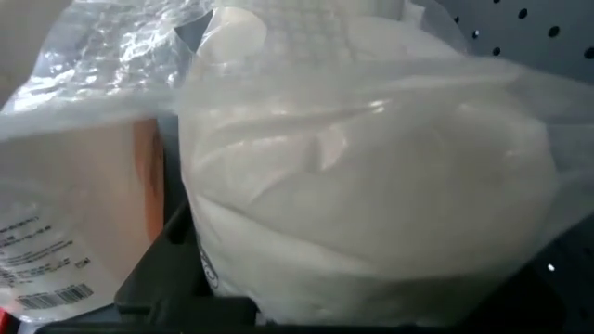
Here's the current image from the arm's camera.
<question>Estimate the distance that separates the spot at (521,44) and the spot at (461,20). (in centimetres)</question>
<answer>5.6cm.</answer>
<question>At what distance from the camera does the spot at (490,35) appear, in centimetres?</question>
<answer>20.9cm.</answer>
<question>how far is it the spot at (561,15) to the spot at (574,49)
(in centimetres)</question>
<answer>2.3cm.</answer>
<question>checking depth order, the spot at (574,49) or the spot at (500,49) nearer the camera?</question>
<answer>The spot at (574,49).</answer>
<question>camera to the spot at (550,44) distance pls
(in centimetres)</question>
<answer>17.3cm.</answer>
